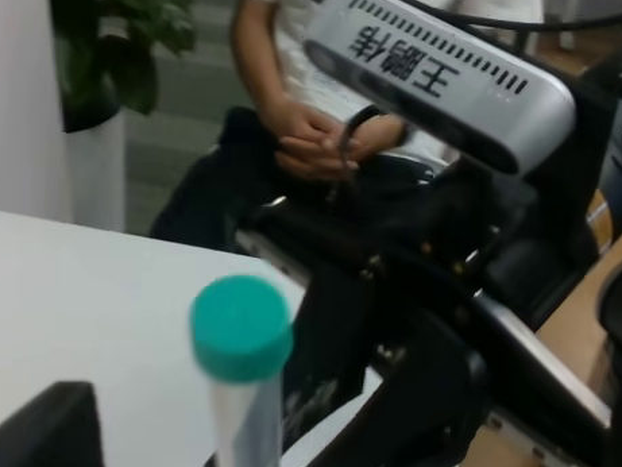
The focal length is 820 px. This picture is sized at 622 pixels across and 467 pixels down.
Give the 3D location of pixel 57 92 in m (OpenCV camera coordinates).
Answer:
(-0.331, -0.184, 1.087)

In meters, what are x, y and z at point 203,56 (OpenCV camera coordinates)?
(-0.360, -0.593, 2.757)

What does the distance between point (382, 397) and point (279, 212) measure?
8.0cm

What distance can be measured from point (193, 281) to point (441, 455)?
1.570 feet

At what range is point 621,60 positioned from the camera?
33.1cm

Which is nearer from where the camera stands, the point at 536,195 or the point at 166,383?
the point at 536,195

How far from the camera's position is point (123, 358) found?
0.616 meters

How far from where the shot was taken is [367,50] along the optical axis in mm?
237

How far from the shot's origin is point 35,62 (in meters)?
1.018

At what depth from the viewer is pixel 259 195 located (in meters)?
1.141

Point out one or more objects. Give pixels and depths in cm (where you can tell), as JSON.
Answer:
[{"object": "potted plant", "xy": [124, 3], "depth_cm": 124.0}, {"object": "person", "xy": [328, 97], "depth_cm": 120.9}, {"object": "capped tube", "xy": [242, 355]}]

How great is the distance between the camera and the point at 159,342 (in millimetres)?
634

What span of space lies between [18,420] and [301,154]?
1.023 metres

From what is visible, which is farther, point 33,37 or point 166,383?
point 33,37

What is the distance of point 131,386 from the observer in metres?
0.590

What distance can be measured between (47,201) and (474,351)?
949mm

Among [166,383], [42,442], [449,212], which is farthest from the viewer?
[166,383]

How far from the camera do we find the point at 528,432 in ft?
0.794
